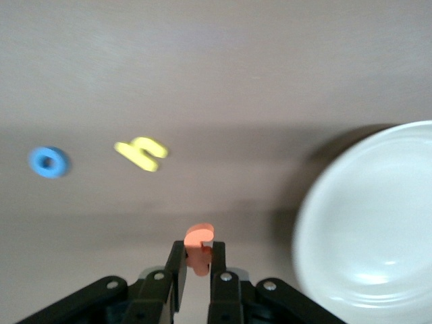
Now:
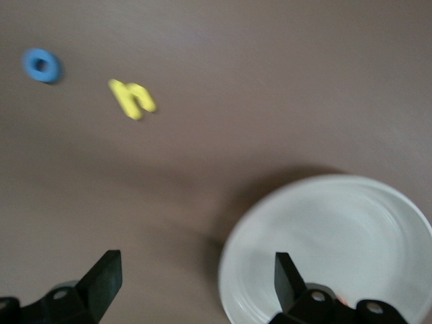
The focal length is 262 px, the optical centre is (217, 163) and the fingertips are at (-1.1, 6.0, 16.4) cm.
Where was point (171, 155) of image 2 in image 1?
[202, 187]
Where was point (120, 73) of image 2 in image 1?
[121, 135]
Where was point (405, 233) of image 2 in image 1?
out of view
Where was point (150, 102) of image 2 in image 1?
[160, 148]
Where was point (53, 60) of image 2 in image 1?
[56, 151]
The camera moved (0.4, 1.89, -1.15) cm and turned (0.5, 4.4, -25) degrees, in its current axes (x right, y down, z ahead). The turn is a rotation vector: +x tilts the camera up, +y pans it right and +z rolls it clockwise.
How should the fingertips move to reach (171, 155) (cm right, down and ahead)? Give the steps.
Match in image 1: (202, 187)
Lens distortion: small
Without the rotation = (202, 187) rotated by (-0.5, -4.4, 25) degrees = (173, 176)
Parallax in y = 176 - 155 = 21 px
Pixels from centre = 176 - 163 = 13 px
Depth = (focal length * move down - pixels from centre * move ahead) / parallax = (262 * 1.89 - 13 * (-1.15)) / 21 = (495.18 - (-14.95)) / 21 = 510.13 / 21 = 24.3 cm
Right of the camera = (x - centre x) * depth / focal length = (171 - 217) * 24.3 / 262 = -4.3 cm
Down from the camera = (y - centre y) * depth / focal length = (155 - 163) * 24.3 / 262 = -0.7 cm
From the fingertips = (right, down, depth) - fingertips = (-4.3, -0.7, 24.3) - (-1.1, 6.0, 16.4) = (-3.2, -6.7, 7.9) cm
Is that point where the fingertips would close? no
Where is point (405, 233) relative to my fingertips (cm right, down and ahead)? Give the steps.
Match in image 1: out of view, so can't triangulate
Depth by eye ≈ 23.7 cm
Right of the camera ≈ 17.2 cm
Down from the camera ≈ 6.4 cm
From the fingertips = (right, down, depth) - fingertips = (17.2, 6.4, 23.7) - (-1.1, 6.0, 16.4) = (18.3, 0.4, 7.3) cm
Is that point where the fingertips would close? no
